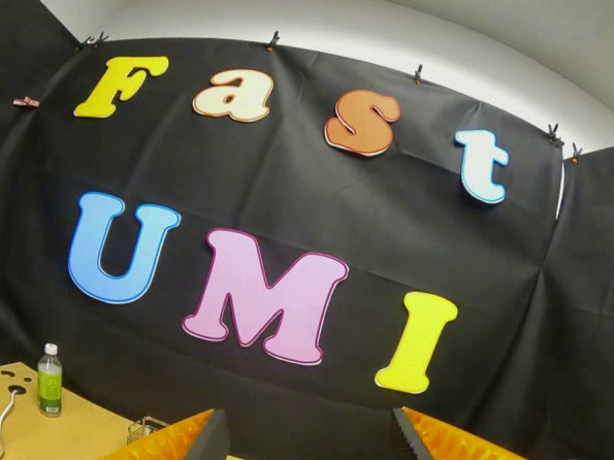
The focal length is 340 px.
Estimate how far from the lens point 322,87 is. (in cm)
93.2 cm

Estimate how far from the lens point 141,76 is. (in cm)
95.3 cm

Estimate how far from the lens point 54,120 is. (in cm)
90.9 cm

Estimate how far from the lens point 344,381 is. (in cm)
75.0 cm

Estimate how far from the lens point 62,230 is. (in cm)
81.5 cm

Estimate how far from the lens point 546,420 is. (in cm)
58.6 cm

